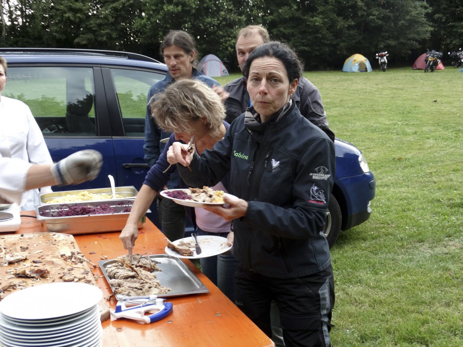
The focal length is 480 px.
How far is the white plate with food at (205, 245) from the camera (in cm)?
251.6
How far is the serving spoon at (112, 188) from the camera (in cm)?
329.7
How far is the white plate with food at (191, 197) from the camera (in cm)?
226.8
